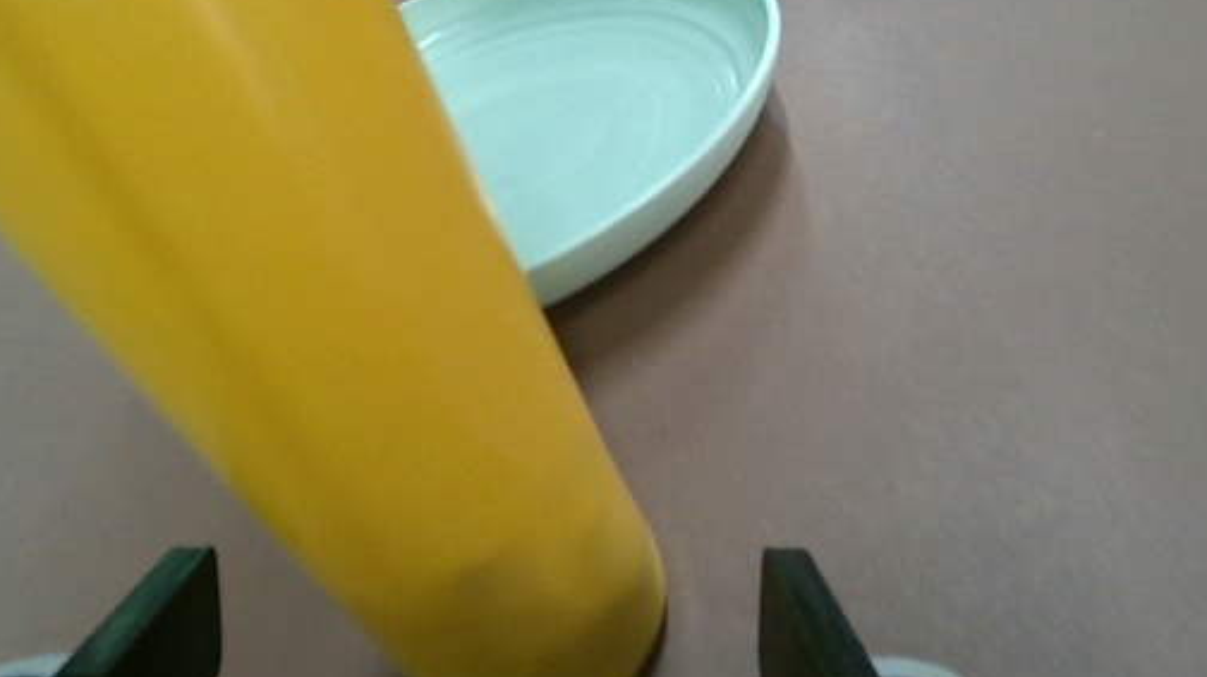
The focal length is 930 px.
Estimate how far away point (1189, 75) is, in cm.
21.8
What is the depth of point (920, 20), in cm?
27.6
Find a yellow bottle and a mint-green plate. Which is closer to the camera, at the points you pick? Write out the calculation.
Yellow bottle: at (128, 22), depth ≈ 7.8 cm
Mint-green plate: at (599, 70), depth ≈ 31.0 cm
Compare the depths: 7.8 < 31.0
Answer: yellow bottle
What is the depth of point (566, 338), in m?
0.220
